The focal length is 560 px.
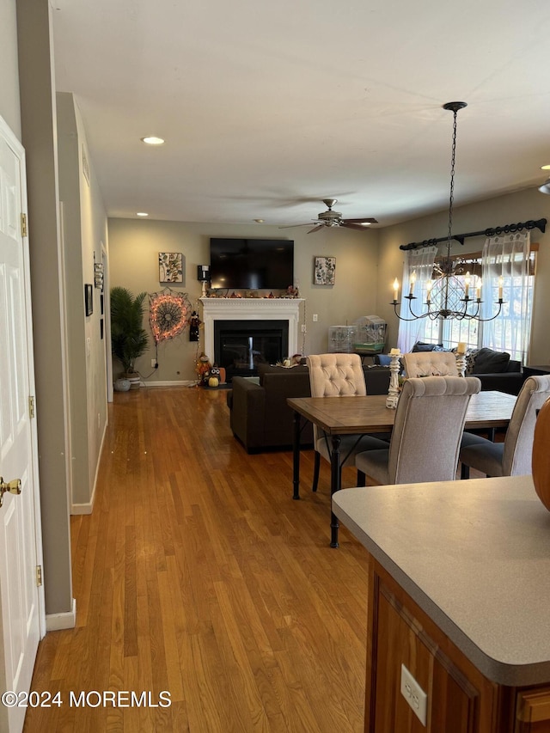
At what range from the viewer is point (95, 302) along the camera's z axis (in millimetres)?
4812

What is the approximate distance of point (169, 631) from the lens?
246cm

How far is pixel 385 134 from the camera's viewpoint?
4113 mm

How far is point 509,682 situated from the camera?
0.82 metres

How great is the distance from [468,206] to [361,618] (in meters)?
5.96

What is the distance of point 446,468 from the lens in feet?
10.5

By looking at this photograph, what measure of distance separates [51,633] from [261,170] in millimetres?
4271

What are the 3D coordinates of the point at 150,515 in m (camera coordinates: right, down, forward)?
(-0.84, 1.00, 3.76)

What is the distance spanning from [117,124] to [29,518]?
291 centimetres

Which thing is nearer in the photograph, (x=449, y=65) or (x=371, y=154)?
(x=449, y=65)

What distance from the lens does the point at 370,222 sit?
6.43m

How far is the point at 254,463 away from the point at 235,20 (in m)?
3.45

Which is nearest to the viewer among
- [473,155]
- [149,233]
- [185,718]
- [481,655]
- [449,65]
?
[481,655]

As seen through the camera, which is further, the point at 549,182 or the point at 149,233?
the point at 149,233

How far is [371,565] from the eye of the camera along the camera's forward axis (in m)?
1.33

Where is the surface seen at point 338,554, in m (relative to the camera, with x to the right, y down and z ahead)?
(0.36, 1.08, 3.21)

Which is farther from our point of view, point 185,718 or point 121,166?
point 121,166

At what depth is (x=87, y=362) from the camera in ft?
12.7

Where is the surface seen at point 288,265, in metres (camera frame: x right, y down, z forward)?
(0.22, -1.69, 9.34)

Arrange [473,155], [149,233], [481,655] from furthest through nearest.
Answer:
[149,233]
[473,155]
[481,655]

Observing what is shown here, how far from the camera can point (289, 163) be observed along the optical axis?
5035 mm

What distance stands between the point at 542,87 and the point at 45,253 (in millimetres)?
2875

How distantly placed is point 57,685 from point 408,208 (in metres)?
6.89
